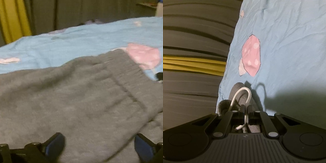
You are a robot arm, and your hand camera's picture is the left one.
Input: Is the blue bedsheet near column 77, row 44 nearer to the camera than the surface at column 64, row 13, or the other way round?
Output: The blue bedsheet near column 77, row 44 is nearer the lens.
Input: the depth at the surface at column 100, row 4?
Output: About 114.9 centimeters.
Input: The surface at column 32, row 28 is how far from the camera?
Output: That's 110.2 centimeters.
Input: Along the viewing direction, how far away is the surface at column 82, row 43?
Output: That's 41.6 centimeters.
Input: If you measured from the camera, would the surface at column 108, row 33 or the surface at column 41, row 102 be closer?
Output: Looks like the surface at column 41, row 102.
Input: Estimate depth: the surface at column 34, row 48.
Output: The surface at column 34, row 48 sits about 43.4 centimeters away.
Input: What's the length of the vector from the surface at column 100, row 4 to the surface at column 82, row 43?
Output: That's roughly 92.8 centimeters.
